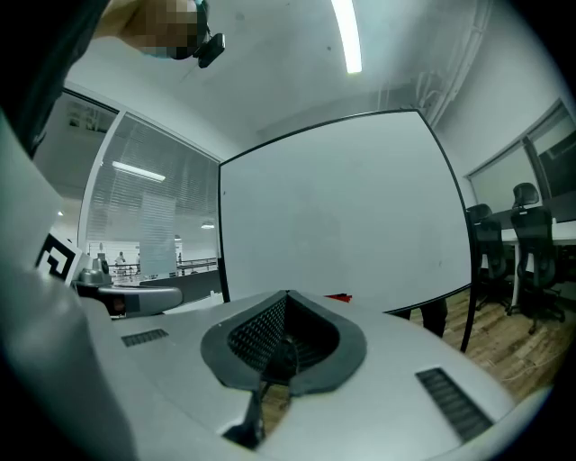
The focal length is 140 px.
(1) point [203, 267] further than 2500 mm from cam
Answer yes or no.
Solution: No
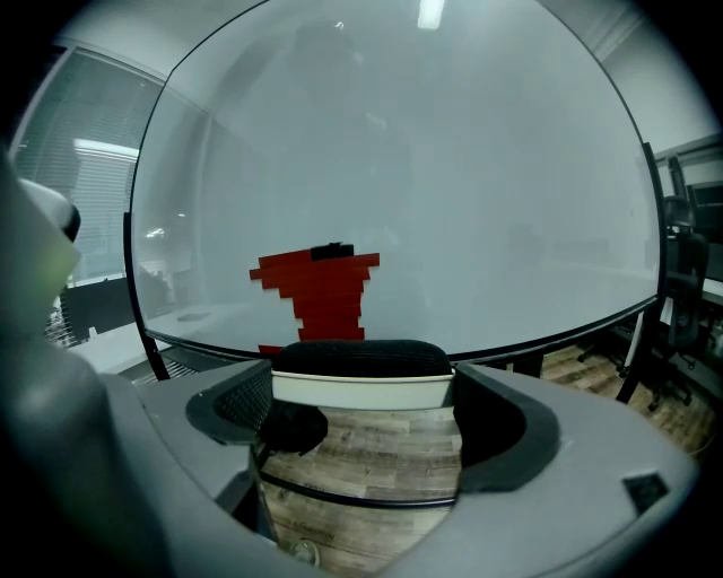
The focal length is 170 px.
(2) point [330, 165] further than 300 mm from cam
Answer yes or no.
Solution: No
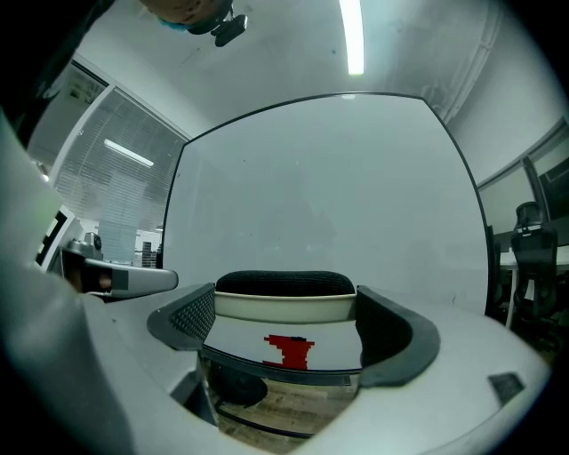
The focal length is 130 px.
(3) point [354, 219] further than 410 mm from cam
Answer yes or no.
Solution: No
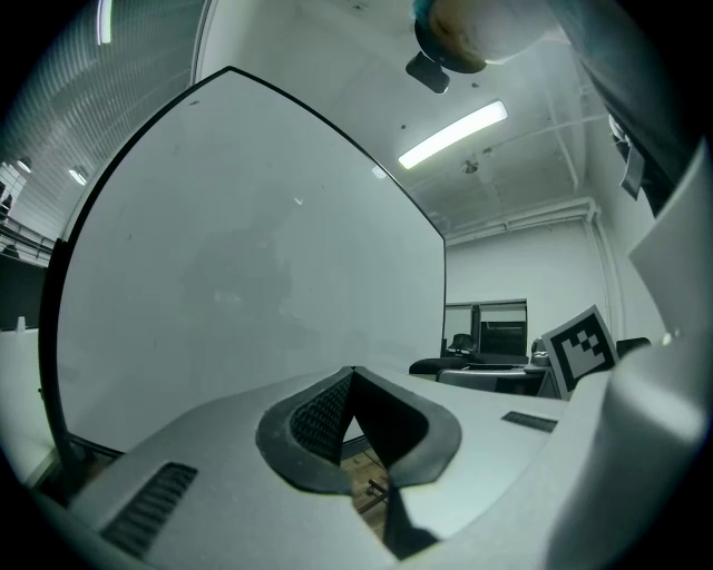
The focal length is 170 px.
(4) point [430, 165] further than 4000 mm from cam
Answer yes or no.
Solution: No
